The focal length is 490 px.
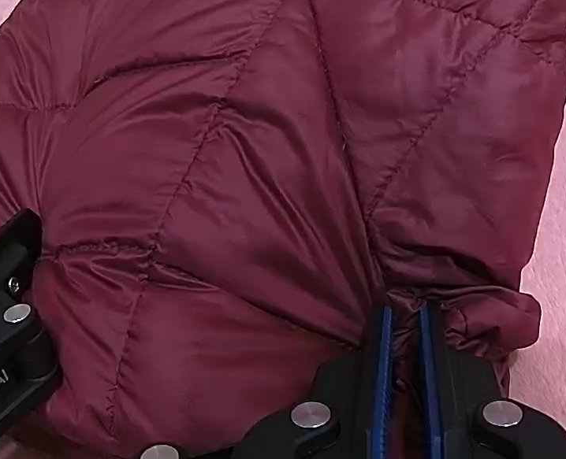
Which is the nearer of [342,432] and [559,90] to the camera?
[342,432]

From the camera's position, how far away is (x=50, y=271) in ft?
0.394

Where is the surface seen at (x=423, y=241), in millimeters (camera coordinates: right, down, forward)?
(32, 3, 108)

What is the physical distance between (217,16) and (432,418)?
117 millimetres

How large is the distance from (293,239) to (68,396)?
0.223 feet

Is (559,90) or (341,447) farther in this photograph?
(559,90)

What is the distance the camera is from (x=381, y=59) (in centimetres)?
11.2

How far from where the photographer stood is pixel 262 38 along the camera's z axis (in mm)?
123

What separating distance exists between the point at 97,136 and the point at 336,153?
0.069 m

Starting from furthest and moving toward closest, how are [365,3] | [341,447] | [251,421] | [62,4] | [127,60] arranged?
[62,4] > [127,60] > [365,3] > [251,421] > [341,447]

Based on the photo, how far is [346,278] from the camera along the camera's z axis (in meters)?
0.111

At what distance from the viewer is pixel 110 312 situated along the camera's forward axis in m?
0.106

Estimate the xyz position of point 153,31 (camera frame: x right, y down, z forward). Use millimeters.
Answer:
(-43, -59, 139)

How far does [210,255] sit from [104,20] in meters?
0.105

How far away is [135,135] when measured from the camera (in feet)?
0.407

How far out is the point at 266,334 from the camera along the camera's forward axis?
4.13 inches

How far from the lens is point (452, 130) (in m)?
0.105

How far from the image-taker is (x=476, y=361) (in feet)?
0.277

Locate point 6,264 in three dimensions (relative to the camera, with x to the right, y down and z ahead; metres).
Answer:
(-0.082, 0.011, 0.126)

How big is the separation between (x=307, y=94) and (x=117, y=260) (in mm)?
60

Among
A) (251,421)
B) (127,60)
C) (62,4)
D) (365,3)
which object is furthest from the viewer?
(62,4)

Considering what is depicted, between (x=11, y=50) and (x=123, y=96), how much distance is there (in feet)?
0.301

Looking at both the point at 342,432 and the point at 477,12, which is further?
the point at 477,12
